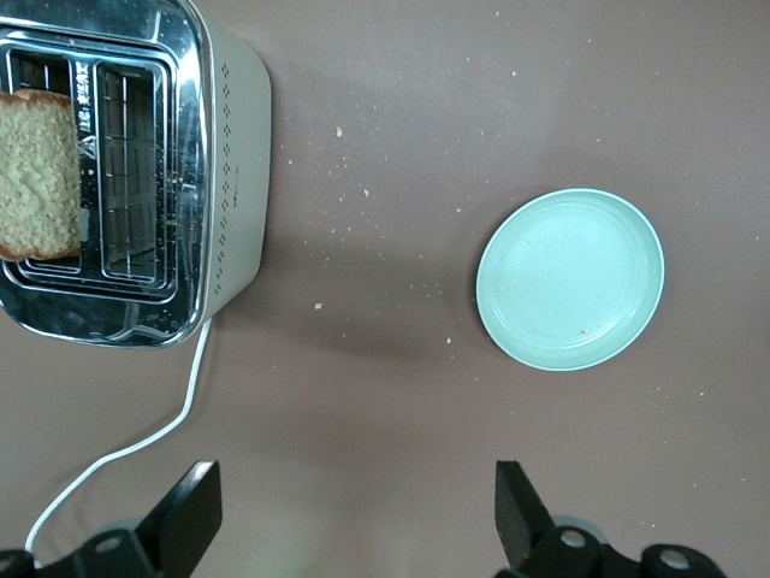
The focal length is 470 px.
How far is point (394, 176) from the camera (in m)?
0.480
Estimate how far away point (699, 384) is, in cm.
54.7
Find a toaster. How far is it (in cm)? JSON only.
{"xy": [170, 95], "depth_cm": 28.9}
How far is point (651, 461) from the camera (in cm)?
57.6
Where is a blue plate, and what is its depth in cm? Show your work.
Location: (570, 279)
Endpoints: (477, 279), (663, 279)
Apparent size = 663 - 477 = 186 px
Physical size: about 19.8 cm
Distance = focal length * physical size / apparent size = 470 * 19.8 / 186 = 50.0 cm
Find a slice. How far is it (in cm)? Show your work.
Location: (39, 131)
Endpoints: (40, 92), (40, 259)
Apparent size = 259 - 92 = 167 px
Physical size: about 10.5 cm
Distance = focal length * physical size / apparent size = 470 * 10.5 / 167 = 29.6 cm
